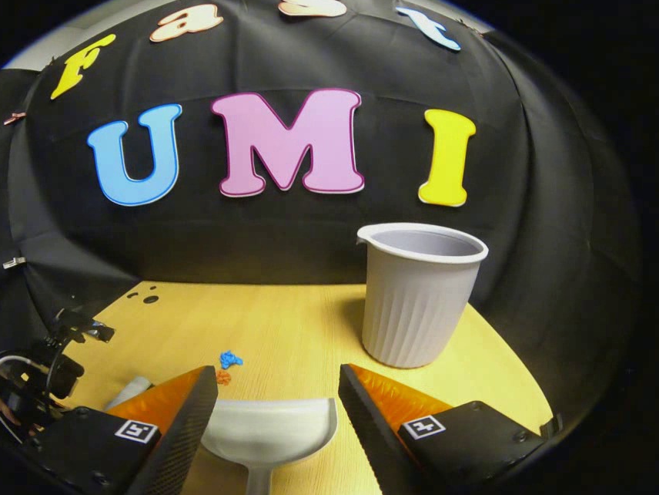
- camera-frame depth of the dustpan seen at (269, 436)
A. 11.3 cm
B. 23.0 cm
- B
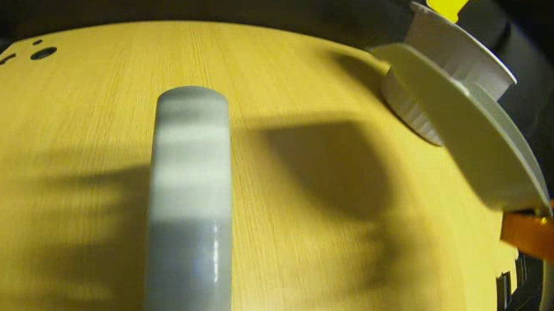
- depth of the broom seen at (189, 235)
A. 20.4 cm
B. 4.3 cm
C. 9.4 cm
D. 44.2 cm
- C
